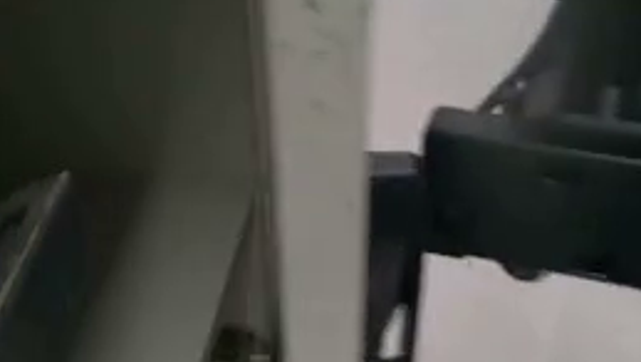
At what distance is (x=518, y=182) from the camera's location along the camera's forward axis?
25.2 centimetres

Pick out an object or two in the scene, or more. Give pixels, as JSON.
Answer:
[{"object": "door", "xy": [310, 150]}]

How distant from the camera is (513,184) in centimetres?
25.2

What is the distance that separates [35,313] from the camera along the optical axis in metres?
0.11

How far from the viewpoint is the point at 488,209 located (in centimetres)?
25.8

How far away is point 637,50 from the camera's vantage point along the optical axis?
0.26 m

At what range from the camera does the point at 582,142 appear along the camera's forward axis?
0.804 ft

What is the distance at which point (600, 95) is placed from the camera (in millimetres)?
264

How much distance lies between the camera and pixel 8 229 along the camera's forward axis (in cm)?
11.2
